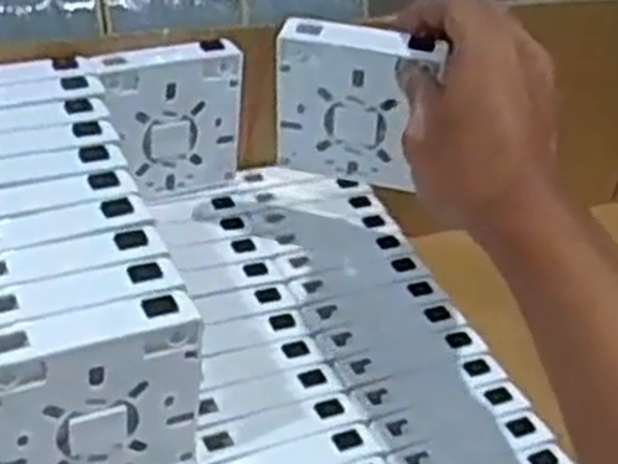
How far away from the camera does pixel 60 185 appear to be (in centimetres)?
43.4

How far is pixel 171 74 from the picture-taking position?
1.796 ft

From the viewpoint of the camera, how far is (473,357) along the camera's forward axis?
0.51 metres

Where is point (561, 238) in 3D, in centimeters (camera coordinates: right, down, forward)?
(9.7, 0.3, 37.9)

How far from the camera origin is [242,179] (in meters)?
0.62

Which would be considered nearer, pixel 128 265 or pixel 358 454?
pixel 128 265

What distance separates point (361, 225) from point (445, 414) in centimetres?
15.3

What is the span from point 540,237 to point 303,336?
0.16 m

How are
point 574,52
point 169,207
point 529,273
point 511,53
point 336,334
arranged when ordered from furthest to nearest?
1. point 574,52
2. point 169,207
3. point 336,334
4. point 511,53
5. point 529,273

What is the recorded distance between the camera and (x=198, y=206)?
23.11 inches

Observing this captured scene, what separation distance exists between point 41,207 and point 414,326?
0.688 ft

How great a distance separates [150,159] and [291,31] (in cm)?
12.2

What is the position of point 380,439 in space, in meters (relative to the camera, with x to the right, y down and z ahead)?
(0.034, 0.097, 0.457)

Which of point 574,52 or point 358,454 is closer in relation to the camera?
point 358,454

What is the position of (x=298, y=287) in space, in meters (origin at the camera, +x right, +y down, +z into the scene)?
(-0.006, 0.030, 0.540)

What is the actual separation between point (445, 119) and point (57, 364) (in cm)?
19.5

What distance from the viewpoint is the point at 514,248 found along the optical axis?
0.39m

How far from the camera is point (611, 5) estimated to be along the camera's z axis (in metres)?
0.71

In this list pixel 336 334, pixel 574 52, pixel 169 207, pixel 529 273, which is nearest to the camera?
pixel 529 273

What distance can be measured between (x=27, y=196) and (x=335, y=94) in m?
0.18

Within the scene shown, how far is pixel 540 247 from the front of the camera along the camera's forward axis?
0.38 metres

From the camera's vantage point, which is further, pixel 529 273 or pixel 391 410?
pixel 391 410

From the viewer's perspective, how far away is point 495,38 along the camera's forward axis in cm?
44.0
